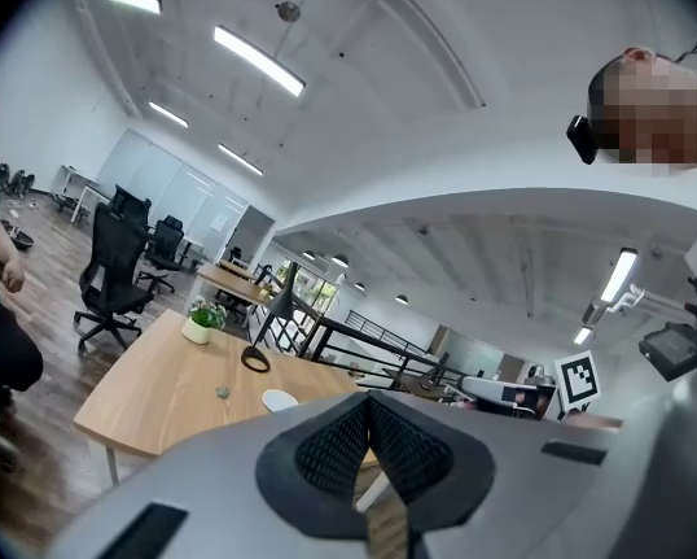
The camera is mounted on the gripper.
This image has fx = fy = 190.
**Question:** Order the point at column 246, row 149 and the point at column 451, row 152 by distance to the camera: which is closest?
**Answer:** point at column 451, row 152

**Question:** Depth of the point at column 227, row 340 from the viewer, in feet? Number only.
**Answer:** 3.0

**Question:** Work out how far the point at column 518, row 345 is from the camera's viewpoint. In feet, please. Number only.
**Answer:** 13.3

**Question:** Distance from camera to the point at column 411, row 381: does it exceed 10 ft?
**Answer:** No

